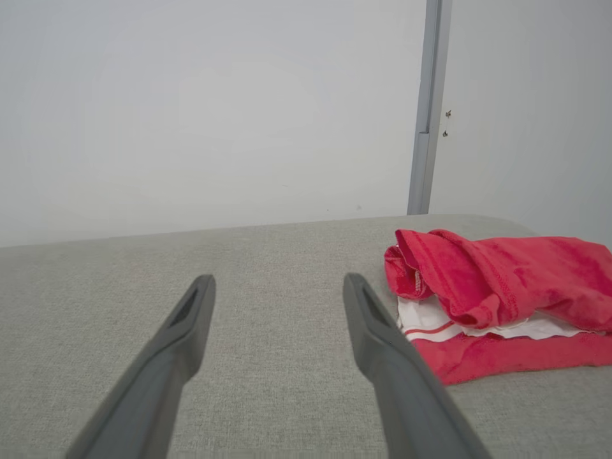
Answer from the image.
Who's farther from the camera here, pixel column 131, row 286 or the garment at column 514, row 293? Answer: pixel column 131, row 286
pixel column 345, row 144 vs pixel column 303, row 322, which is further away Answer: pixel column 345, row 144
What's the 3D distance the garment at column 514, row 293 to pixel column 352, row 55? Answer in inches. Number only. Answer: 18.8
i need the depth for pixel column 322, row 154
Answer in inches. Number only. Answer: 25.0
